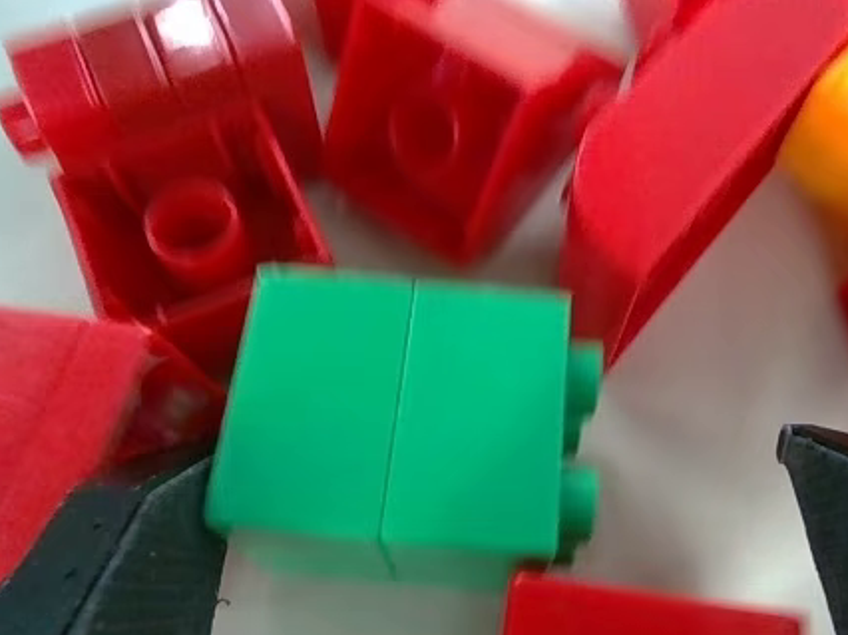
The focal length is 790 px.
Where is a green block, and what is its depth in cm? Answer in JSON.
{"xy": [307, 428], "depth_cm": 8.8}
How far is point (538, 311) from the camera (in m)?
0.092
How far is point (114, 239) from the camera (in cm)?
11.2
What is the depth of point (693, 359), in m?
0.125
